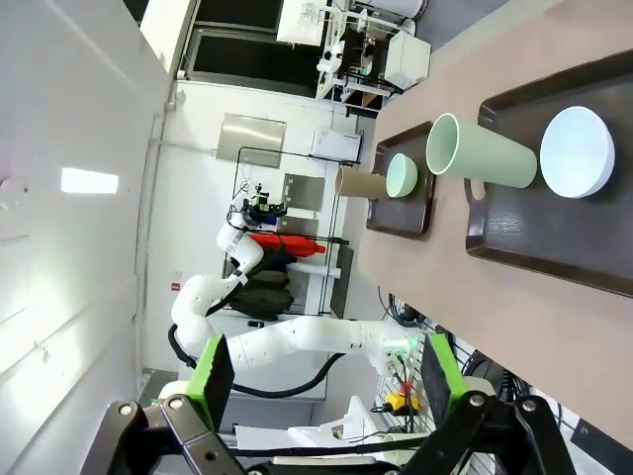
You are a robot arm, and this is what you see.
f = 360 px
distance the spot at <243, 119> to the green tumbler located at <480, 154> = 4.22 meters.
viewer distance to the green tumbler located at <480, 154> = 0.43 meters.
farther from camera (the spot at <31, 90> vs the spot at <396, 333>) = The spot at <31, 90>.
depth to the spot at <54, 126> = 1.70 meters.
